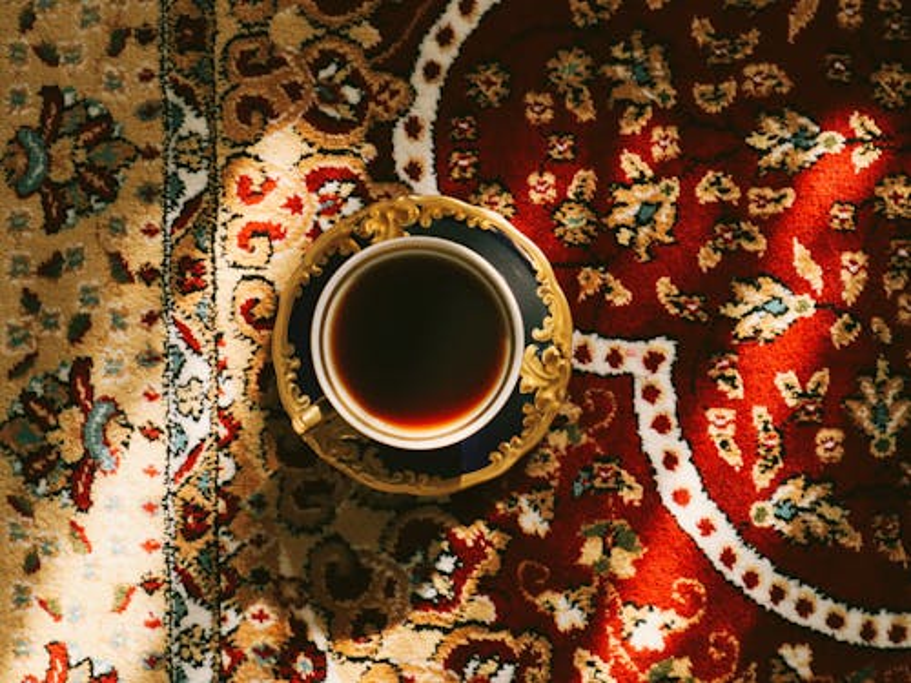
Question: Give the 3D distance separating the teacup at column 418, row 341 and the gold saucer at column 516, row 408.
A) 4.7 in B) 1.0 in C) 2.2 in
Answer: C)

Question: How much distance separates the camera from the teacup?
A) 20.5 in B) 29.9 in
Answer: B)

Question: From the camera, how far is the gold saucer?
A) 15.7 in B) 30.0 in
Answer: B)

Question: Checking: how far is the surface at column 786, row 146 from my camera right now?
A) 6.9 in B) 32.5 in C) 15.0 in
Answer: B)

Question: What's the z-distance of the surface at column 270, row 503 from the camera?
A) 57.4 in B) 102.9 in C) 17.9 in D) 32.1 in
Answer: D)

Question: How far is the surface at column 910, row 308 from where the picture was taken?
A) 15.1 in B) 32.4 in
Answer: B)

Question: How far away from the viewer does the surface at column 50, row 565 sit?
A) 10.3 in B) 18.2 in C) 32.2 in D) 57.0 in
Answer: C)

